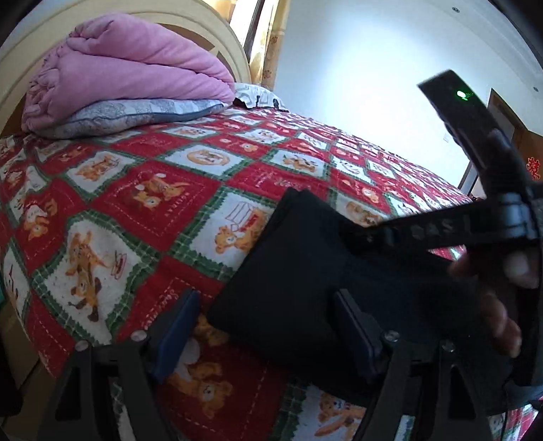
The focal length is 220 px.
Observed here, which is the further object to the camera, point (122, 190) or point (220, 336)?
point (122, 190)

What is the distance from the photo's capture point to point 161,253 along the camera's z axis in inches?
5.20

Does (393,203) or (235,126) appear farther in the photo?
(235,126)

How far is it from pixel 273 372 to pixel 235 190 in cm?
16.2

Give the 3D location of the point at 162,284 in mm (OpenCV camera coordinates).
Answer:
(-66, 38, 115)

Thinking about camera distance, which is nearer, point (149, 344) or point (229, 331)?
point (149, 344)

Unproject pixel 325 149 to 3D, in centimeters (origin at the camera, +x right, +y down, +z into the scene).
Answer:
(13.2, -17.3, 49.6)

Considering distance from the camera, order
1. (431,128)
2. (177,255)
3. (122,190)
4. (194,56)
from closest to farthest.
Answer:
(177,255), (122,190), (194,56), (431,128)

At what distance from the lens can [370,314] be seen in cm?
11.4

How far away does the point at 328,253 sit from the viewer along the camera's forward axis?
0.14 meters

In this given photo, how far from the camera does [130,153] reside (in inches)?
9.08

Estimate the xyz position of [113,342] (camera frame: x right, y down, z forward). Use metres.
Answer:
(-0.083, 0.063, 0.077)

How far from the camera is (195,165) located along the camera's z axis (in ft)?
0.77

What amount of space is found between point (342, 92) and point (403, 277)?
230.3cm

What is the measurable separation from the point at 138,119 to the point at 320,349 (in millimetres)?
425

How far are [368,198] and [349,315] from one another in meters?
0.23

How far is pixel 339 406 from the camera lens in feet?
0.27

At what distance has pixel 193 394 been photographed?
7.5 cm

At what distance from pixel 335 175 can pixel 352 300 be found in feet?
0.84

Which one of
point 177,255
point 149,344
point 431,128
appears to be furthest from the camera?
point 431,128

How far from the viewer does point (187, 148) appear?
0.894ft

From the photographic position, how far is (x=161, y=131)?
0.33 meters

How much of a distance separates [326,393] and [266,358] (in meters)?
0.04
